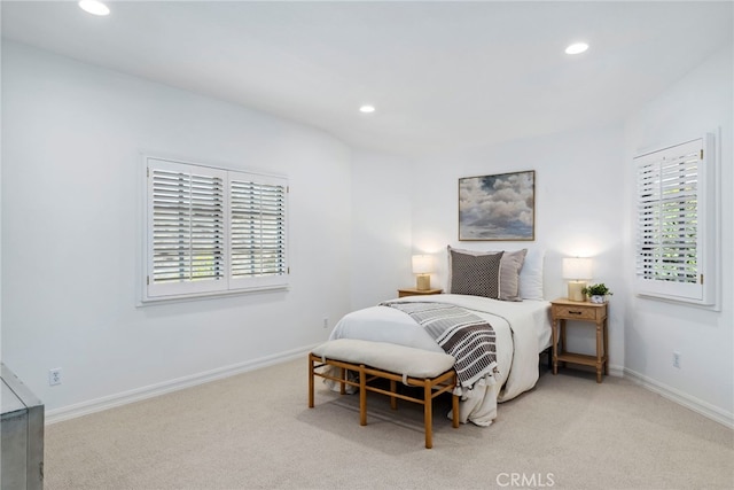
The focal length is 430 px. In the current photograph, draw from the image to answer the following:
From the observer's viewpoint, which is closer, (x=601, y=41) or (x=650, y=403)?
(x=601, y=41)

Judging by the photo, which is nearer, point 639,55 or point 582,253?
point 639,55

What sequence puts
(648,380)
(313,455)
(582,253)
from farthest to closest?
(582,253), (648,380), (313,455)

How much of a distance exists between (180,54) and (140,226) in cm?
136

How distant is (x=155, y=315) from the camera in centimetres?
354

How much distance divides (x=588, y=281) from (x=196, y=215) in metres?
3.90

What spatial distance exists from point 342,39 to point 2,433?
2.55 m

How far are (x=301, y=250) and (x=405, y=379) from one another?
2348mm

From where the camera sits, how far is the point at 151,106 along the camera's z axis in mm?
3531

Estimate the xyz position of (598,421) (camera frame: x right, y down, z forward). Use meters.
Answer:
(1.63, 1.25, 3.02)

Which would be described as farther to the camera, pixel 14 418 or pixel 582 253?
pixel 582 253

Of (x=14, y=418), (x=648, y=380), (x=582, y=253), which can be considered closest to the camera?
(x=14, y=418)

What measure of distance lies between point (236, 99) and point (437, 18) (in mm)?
2174

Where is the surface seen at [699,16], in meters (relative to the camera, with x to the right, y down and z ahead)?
(1.91, -1.31, 2.46)

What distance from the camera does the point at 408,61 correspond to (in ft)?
9.94

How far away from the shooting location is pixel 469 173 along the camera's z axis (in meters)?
5.43

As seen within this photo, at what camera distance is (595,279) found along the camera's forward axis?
4.45 meters

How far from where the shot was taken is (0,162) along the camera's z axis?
9.10 ft

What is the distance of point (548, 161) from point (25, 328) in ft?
16.4

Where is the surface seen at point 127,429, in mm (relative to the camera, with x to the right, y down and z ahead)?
(-1612, 1245, 2885)

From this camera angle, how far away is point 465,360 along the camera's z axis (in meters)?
2.95

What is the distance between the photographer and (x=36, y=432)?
112 cm

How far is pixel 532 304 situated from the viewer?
13.7ft
